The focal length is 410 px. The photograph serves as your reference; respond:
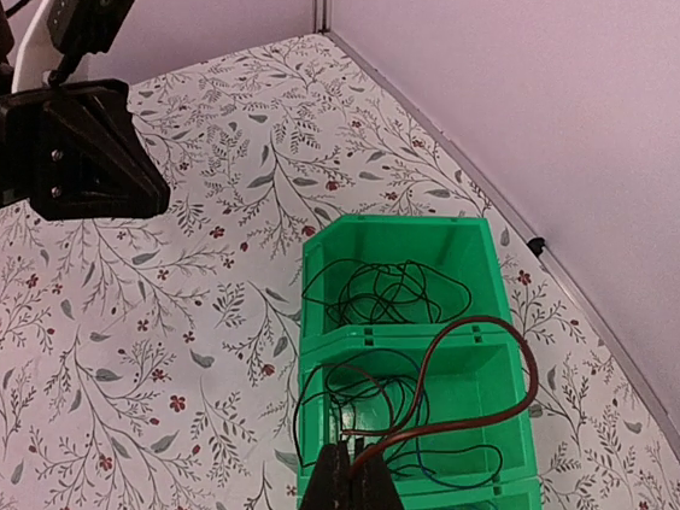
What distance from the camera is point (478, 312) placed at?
14.55 inches

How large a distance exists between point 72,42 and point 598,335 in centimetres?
53.0

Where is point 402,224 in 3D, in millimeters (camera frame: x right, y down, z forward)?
(57, -28, 377)

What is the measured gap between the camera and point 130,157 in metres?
0.175

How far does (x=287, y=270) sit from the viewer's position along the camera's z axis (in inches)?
17.09

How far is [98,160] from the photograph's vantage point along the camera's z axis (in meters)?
0.165

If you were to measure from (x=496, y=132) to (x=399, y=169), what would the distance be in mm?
138

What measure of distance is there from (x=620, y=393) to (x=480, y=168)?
35.1 centimetres

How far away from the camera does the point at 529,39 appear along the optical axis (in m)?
0.375

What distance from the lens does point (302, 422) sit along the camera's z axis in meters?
0.321

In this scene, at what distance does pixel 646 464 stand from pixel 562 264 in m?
0.268

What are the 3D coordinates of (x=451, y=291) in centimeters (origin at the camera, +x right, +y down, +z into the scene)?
(11.8, 3.8, 42.3)

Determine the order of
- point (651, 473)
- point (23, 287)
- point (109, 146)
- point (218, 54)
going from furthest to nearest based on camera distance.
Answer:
point (218, 54)
point (23, 287)
point (651, 473)
point (109, 146)

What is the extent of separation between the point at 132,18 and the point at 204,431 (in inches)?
26.61

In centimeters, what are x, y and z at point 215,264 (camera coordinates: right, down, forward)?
(-13.6, 1.1, 43.4)

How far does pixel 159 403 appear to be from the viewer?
34.8cm

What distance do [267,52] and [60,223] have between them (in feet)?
1.527

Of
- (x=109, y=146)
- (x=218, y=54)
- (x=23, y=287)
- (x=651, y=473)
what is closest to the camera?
(x=109, y=146)

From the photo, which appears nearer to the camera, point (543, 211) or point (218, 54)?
point (543, 211)

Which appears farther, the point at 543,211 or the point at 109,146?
the point at 543,211

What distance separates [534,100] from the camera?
41.1cm

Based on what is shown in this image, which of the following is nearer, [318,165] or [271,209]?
[271,209]

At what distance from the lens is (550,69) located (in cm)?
37.1
